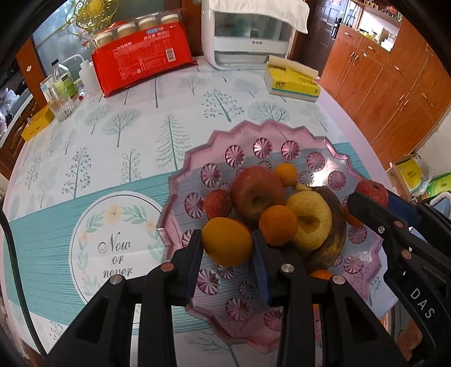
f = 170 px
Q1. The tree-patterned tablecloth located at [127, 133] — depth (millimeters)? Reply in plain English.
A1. The tree-patterned tablecloth located at [127, 133] is at a depth of 298 millimeters.

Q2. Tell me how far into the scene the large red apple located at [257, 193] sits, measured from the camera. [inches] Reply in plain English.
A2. The large red apple located at [257, 193] has a depth from the camera of 7.1 inches.

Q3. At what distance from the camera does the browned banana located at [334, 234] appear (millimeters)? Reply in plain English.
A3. The browned banana located at [334, 234] is at a depth of 177 millimeters.

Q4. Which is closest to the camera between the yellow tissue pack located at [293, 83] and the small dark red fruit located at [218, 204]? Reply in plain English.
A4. Out of the yellow tissue pack located at [293, 83] and the small dark red fruit located at [218, 204], closest to the camera is the small dark red fruit.

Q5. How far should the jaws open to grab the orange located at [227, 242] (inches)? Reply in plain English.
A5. Side to side, the width of the orange located at [227, 242] is about 1.2 inches.

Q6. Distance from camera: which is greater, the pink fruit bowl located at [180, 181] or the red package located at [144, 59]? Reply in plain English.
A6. Of the two, the pink fruit bowl located at [180, 181] and the red package located at [144, 59], the farther is the red package.

